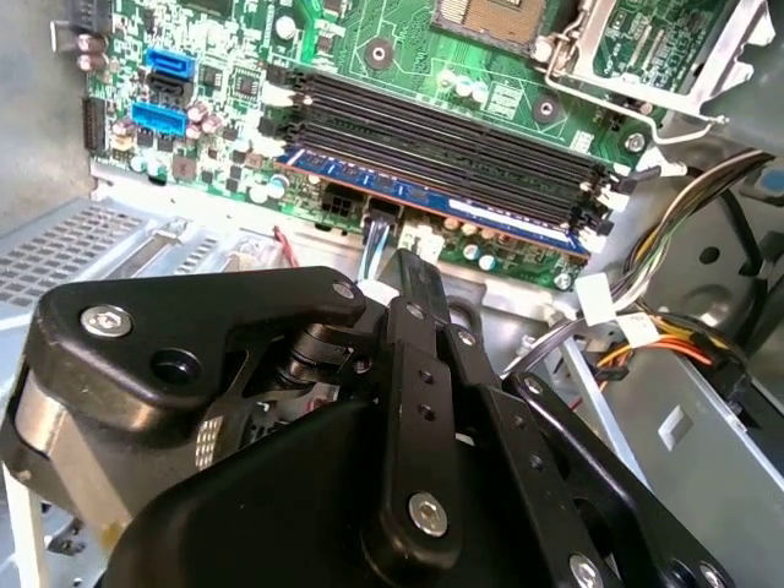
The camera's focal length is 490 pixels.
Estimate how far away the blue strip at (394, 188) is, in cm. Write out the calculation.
Actual size ~ 13.1 cm
Edges: (285, 154), (581, 246)
Size in the image = sqrt((581 - 285)**2 + (246 - 154)**2) = 310 px
Depth = focal length * actual size / size in the image = 490 * 13.1 / 310 = 20.7 cm
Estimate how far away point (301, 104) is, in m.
0.201
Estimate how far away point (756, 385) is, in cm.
22.5
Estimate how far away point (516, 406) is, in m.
0.100
